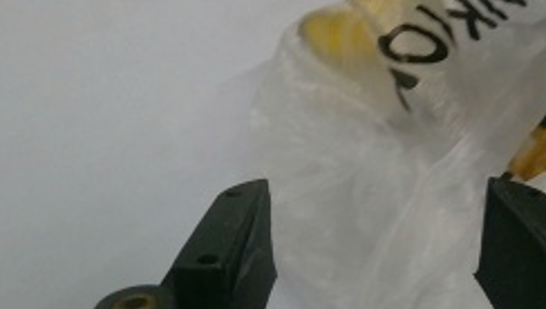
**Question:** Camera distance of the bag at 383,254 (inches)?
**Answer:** I'd estimate 7.6 inches.

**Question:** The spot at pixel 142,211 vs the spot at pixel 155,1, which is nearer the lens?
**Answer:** Looks like the spot at pixel 142,211.

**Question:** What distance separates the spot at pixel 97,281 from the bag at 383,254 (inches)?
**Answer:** It's about 4.3 inches.

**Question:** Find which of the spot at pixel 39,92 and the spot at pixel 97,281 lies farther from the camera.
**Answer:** The spot at pixel 39,92 is deeper.

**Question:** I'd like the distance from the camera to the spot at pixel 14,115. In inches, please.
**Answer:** It's about 9.6 inches away.

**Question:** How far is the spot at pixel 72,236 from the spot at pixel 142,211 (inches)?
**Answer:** Straight line: 1.1 inches.

